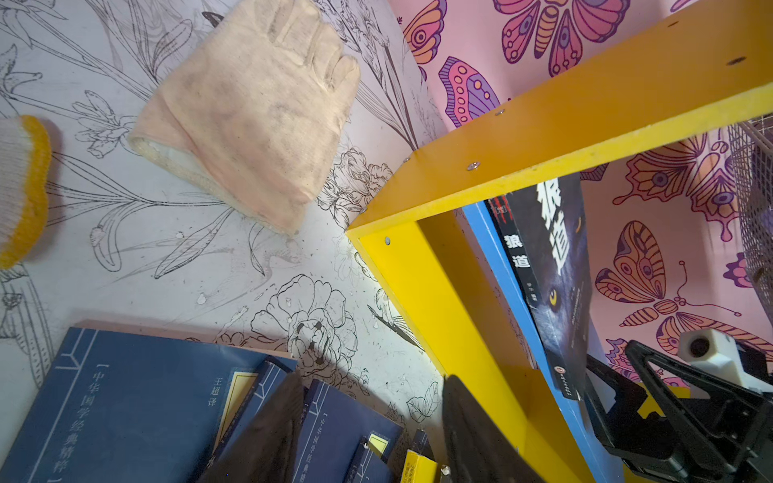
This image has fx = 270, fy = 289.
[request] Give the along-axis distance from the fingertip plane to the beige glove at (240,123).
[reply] Approximately 18.0 cm
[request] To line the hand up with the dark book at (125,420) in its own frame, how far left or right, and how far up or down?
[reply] Left 13.2 cm, then down 6.2 cm
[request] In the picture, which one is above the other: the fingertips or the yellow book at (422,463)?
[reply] The fingertips
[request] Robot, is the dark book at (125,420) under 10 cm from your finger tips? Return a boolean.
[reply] False
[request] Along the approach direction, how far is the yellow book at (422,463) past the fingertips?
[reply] Approximately 7.0 cm
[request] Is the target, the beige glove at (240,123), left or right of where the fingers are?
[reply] Left
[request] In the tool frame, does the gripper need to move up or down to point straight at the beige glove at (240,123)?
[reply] Up
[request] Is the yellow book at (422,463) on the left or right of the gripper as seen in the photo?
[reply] Right
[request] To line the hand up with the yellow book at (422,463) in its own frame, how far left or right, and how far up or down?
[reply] Right 4.8 cm, then down 19.4 cm
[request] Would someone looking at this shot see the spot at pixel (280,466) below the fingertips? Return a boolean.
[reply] True
